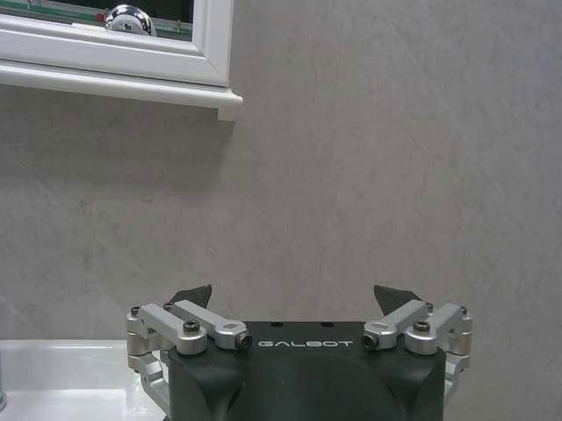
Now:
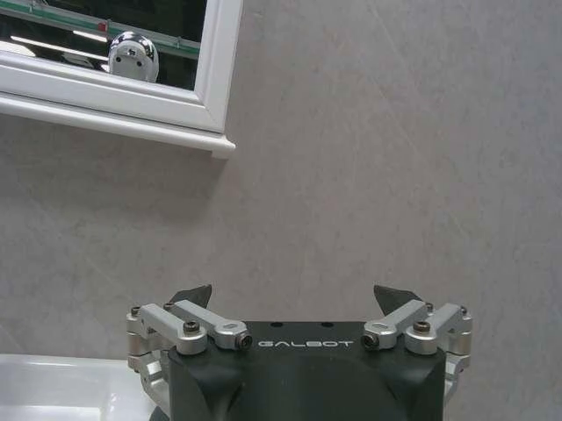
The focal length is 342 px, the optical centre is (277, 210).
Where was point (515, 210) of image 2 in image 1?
[555, 155]
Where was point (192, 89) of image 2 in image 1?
[190, 39]
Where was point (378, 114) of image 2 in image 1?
[396, 59]
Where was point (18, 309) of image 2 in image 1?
[32, 293]
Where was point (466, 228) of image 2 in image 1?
[500, 179]
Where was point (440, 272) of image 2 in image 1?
[474, 228]
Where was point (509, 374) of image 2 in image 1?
[554, 333]
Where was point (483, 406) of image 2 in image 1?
[527, 369]
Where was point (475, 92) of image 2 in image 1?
[505, 25]
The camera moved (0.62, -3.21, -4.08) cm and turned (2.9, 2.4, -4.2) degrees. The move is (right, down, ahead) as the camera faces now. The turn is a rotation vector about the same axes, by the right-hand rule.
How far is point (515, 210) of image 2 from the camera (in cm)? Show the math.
Same point in image 1: (555, 155)
Lens distortion: small
With the camera's turn undone = (555, 155) rotated by (-2.9, -2.4, 4.2) degrees = (533, 193)
Shift in x = 533 − 515 = 18 px
Pixels from centre = 533 − 277 = 256 px
Depth = (focal length × move right − pixels from centre × move ahead) ÷ shift = (342 × 0.62 − 256 × (-4.08)) ÷ 18 = (212.04 − (-1044.48)) ÷ 18 = 1256.52 ÷ 18 = 69.8 cm
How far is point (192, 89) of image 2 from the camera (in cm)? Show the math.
Same point in image 1: (190, 39)
Lens distortion: small
With the camera's turn undone = (190, 39) rotated by (-2.9, -2.4, 4.2) degrees = (189, 52)
Shift in y = 52 − 89 = -37 px
Pixels from centre = 52 − 210 = -158 px
Depth = (focal length × move down − pixels from centre × move ahead) ÷ shift = (342 × (-3.21) − (-158) × (-4.08)) ÷ (-37) = (-1097.82 − 644.64) ÷ (-37) = -1742.46 ÷ (-37) = 47.1 cm
